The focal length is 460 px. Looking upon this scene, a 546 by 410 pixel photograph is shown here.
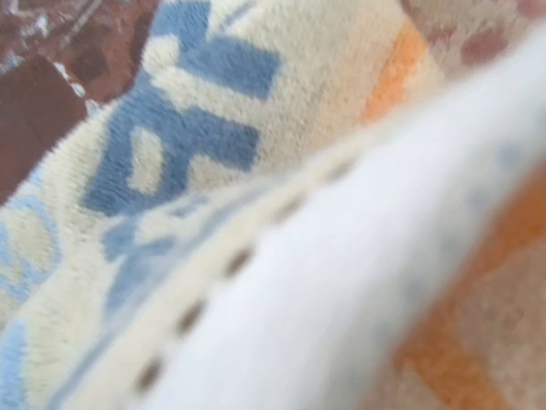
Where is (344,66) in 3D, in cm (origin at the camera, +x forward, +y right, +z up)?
(10.4, 1.6, 2.7)

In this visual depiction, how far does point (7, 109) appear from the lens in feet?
0.623

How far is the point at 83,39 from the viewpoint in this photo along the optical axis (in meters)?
0.182

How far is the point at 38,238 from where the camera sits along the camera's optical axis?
0.469 ft

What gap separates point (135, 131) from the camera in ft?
0.399

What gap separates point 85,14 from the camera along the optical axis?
184 mm

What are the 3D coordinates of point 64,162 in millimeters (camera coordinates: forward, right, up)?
(137, -57, 10)

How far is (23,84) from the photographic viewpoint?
18.9cm

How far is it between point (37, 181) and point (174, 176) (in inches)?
2.05

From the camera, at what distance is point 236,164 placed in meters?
0.107

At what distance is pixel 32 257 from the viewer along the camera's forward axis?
0.473ft

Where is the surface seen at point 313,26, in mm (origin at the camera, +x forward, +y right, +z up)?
(105, 9, 35)

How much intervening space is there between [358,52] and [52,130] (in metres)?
0.124

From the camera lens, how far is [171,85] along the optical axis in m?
0.115
